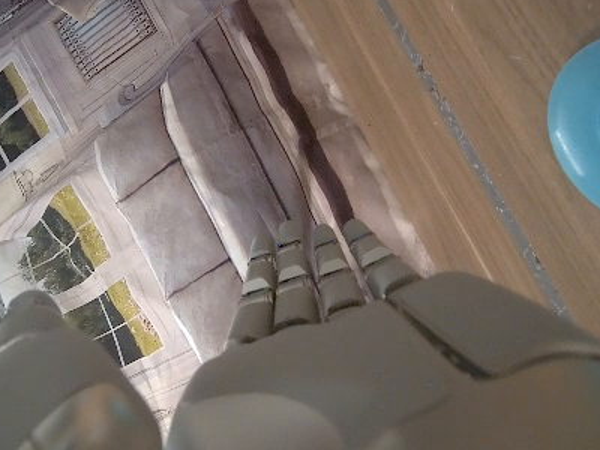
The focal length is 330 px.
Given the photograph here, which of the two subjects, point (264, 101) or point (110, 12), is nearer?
point (264, 101)

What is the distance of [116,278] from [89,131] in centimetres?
30.8

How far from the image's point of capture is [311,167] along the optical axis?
2.007 ft

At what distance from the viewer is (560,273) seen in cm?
31.1

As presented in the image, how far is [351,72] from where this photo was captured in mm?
545

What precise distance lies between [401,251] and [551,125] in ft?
1.324

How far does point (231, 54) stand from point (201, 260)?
1.133 ft

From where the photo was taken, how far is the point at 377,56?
0.442 metres

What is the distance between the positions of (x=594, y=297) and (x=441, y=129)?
0.615 feet

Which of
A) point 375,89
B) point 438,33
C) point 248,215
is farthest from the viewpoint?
point 248,215

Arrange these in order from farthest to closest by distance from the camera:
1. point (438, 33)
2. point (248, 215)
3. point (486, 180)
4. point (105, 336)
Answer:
1. point (105, 336)
2. point (248, 215)
3. point (486, 180)
4. point (438, 33)

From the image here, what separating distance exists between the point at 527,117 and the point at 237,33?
0.511 m

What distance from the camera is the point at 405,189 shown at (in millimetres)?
552

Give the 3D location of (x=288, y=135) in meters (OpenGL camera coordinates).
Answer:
(-0.025, 0.144, -0.606)

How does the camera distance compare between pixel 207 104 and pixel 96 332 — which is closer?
pixel 207 104

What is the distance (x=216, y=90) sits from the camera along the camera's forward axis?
0.597 m

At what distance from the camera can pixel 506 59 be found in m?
0.262

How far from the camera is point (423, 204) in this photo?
518mm

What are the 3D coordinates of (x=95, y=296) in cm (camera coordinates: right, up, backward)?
(-44.0, -14.0, -65.4)

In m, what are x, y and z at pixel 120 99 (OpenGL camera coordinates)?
(-0.379, 0.241, -0.673)

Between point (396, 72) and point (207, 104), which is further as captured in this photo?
point (207, 104)

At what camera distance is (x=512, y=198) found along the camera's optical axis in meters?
0.326

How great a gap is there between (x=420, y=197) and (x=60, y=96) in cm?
74.5
